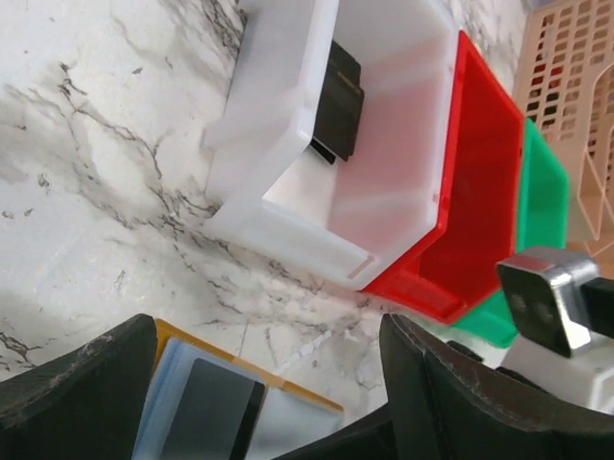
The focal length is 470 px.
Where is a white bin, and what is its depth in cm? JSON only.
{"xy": [337, 217], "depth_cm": 32.4}
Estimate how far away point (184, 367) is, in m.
0.235
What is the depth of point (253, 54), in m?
0.258
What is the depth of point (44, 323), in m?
0.200
